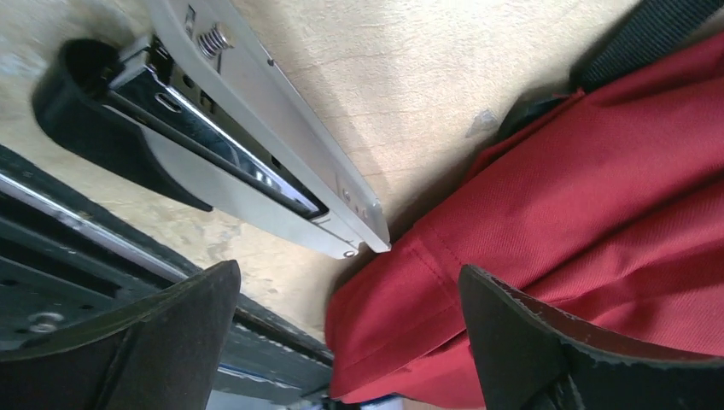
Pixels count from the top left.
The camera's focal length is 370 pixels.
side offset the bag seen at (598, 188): 0.113 meters to the right
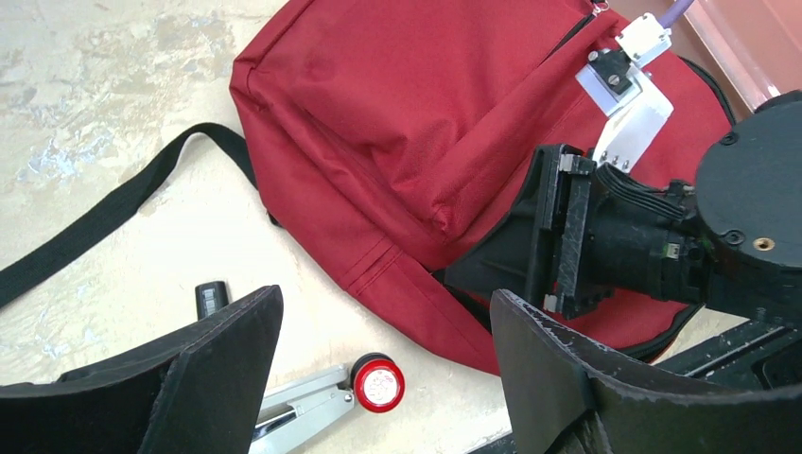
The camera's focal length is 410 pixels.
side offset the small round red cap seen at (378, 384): 0.012 meters to the left
